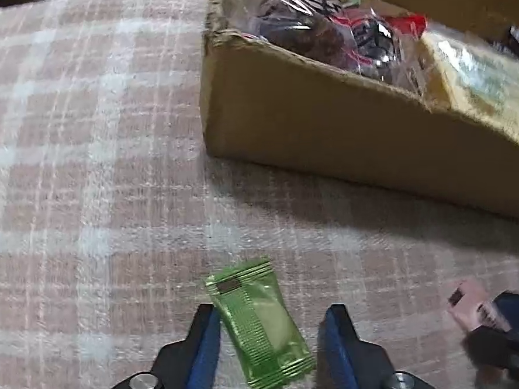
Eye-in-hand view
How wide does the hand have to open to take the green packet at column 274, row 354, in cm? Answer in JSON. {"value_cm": 2.1}
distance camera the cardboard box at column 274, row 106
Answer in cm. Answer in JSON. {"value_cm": 10.3}
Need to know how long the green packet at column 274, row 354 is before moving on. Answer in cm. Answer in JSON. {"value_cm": 4.5}
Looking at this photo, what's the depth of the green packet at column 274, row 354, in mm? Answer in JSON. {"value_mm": 118}
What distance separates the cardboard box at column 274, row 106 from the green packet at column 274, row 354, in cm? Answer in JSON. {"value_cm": 8.1}
